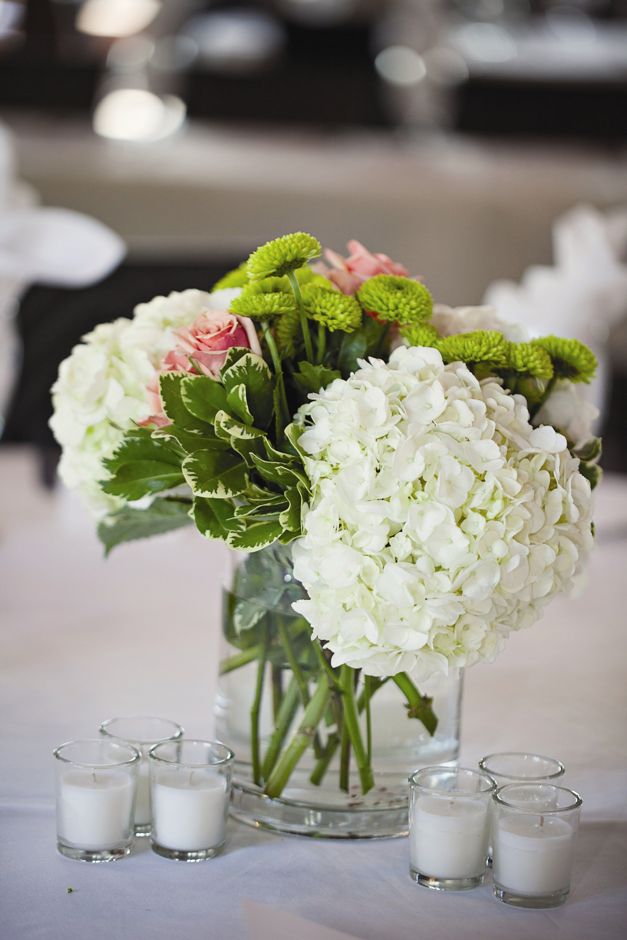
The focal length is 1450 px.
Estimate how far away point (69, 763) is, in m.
0.78
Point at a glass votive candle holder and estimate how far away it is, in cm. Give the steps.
Pixel: (96, 798)
Edge pixels: (92, 861), (99, 738)
Size in the image = sqrt((99 - 92)**2 + (861 - 738)**2) = 123 px
Physical size ~ 6.6 cm
Distance = focal length * physical size / size in the image = 1450 * 6.6 / 123 = 77.8 cm
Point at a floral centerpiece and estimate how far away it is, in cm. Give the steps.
Pixel: (342, 477)
Edge pixels: (98, 326), (540, 608)
Size in the image = sqrt((540 - 98)**2 + (608 - 326)**2) = 524 px
Physical size ~ 27.8 cm
Distance = focal length * physical size / size in the image = 1450 * 27.8 / 524 = 76.9 cm
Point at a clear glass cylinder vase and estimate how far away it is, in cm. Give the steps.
Pixel: (263, 714)
Edge pixels: (227, 565), (396, 833)
Size in the image = sqrt((396 - 227)**2 + (833 - 565)**2) = 317 px
Physical size ~ 18.1 cm
Distance = focal length * physical size / size in the image = 1450 * 18.1 / 317 = 82.8 cm
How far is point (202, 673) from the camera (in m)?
1.10
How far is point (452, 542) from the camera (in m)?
0.72
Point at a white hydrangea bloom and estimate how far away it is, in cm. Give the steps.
Pixel: (431, 516)
Edge pixels: (423, 677), (437, 352)
Size in the image = sqrt((437 - 423)**2 + (677 - 352)**2) = 325 px
Physical size ~ 16.4 cm
Distance = focal length * physical size / size in the image = 1450 * 16.4 / 325 = 73.2 cm
